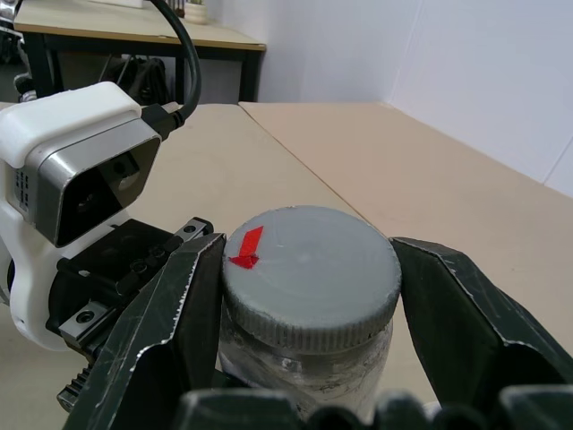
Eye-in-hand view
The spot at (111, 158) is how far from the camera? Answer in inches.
The camera is 4.4in from the spot at (111, 158).
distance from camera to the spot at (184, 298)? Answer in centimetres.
It's roughly 6.6cm from the lens.
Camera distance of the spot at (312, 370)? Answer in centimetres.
The depth is 8.4cm.
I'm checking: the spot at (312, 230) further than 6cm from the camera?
Yes
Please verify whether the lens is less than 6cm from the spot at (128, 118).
No
